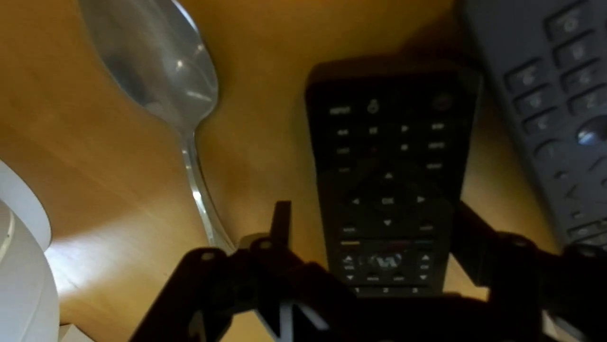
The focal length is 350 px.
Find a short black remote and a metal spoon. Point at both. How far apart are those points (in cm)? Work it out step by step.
Short black remote: pixel (390, 121), depth ≈ 11.7 cm
Metal spoon: pixel (144, 33), depth ≈ 12.3 cm
Offset in the image plane ≈ 9.2 cm
Depth offset = 12.3 − 11.7 = 0.6 cm
Distance = √(offset in the image plane² + depth offset²) = √(9.2² + 0.6²) = 9.2 cm
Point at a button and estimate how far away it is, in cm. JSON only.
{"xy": [525, 79], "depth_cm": 10.6}
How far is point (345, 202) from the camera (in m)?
0.140
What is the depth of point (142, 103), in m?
0.143
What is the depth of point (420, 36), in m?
0.122
